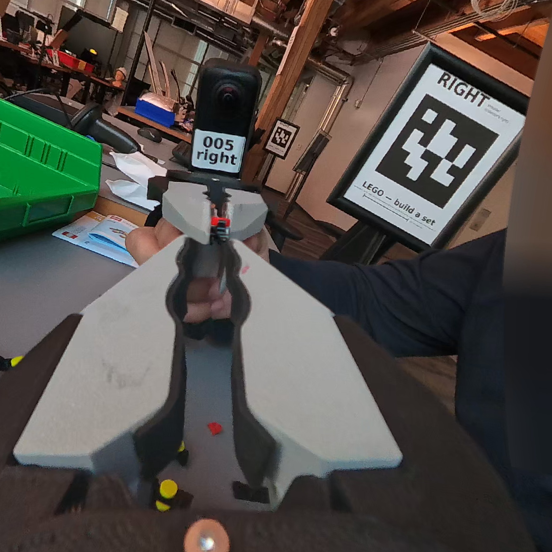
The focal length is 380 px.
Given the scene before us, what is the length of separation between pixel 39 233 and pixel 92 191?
82 mm

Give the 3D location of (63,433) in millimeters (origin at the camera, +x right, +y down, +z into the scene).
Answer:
(-38, 28, 62)

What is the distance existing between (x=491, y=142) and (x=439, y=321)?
0.478 meters

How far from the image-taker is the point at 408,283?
1.546ft

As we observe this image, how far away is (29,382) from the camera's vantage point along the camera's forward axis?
0.069 metres

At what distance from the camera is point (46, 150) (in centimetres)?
43.3

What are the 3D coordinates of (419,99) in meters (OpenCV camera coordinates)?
(0.245, -0.313, 0.744)

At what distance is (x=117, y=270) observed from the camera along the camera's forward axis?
394 millimetres

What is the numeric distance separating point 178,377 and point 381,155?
76.6 cm

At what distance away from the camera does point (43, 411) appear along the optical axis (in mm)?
64

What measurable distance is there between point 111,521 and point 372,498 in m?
0.039

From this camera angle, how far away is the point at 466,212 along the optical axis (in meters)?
0.810

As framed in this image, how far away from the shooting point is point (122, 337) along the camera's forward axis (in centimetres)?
8.3

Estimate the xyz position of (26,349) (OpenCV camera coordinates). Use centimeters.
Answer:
(-16.8, 5.0, 23.0)

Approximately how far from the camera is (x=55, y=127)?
427 mm

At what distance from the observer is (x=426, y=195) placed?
797 millimetres
